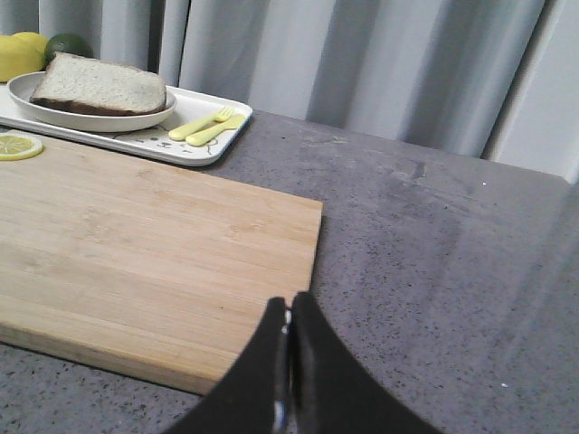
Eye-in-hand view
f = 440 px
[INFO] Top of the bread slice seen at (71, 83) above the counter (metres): 0.065
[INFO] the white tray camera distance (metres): 0.528
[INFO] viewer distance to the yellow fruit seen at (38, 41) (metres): 0.651
